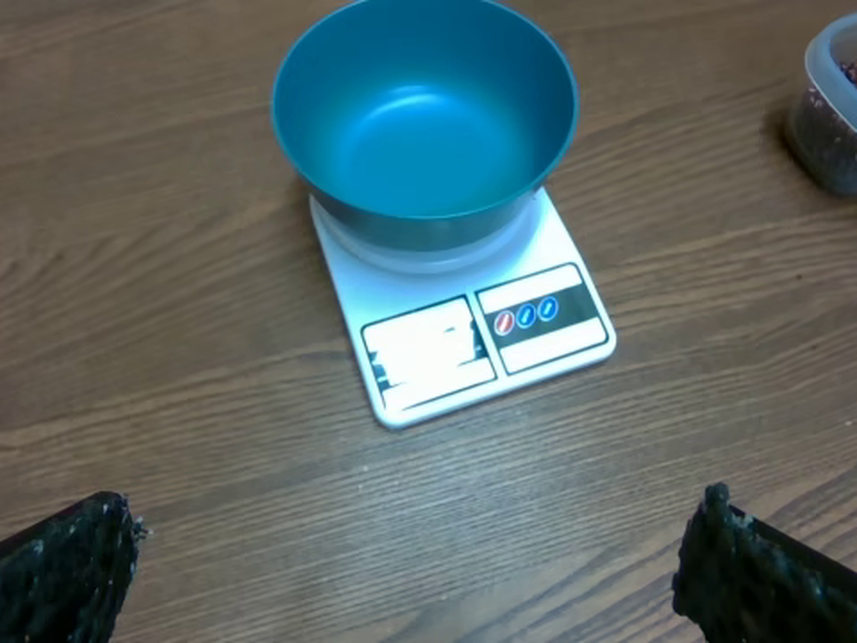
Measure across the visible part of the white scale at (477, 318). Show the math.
Physical size ≈ 15.2 cm
Edge pixels: (345, 317), (574, 244)
Apparent size = √((574 - 345)² + (317 - 244)²) = 240 px
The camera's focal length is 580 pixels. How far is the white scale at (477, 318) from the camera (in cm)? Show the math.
Depth = focal length × physical size / apparent size = 580 × 15.2 / 240 = 36.7 cm
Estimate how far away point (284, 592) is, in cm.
30.4
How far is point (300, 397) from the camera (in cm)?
34.9
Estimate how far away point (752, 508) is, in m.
0.32
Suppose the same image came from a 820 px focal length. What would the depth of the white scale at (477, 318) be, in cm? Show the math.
Depth = focal length × physical size / apparent size = 820 × 15.2 / 240 = 51.9 cm
